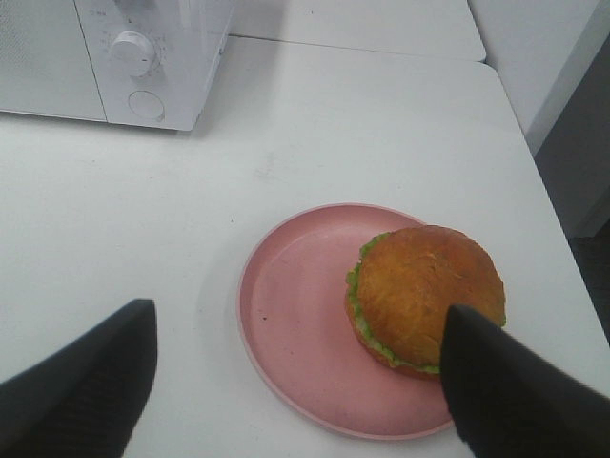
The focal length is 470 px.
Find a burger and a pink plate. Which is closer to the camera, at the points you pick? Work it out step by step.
Burger: pixel (424, 291), depth ≈ 30.5 cm
Pink plate: pixel (287, 325), depth ≈ 38.2 cm
Compare the depths: 30.5 < 38.2
Closer to the camera: burger
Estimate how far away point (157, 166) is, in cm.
49.9
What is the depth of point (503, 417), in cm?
8.6
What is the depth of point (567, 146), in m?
1.01
